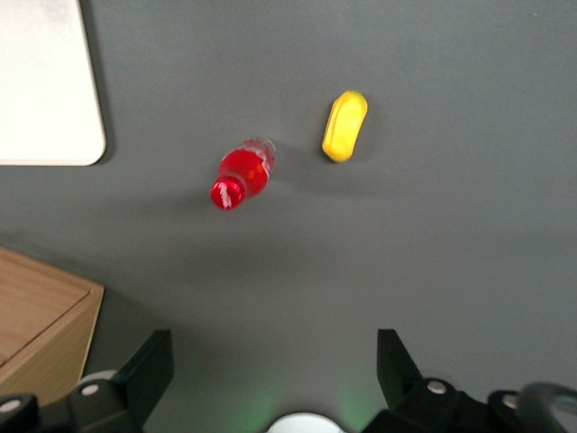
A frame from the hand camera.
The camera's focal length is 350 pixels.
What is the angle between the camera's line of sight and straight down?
20 deg

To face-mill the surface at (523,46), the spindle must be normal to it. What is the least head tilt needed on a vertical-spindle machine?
0 deg

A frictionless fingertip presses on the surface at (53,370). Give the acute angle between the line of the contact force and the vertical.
89 deg

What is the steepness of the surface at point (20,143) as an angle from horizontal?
1 deg

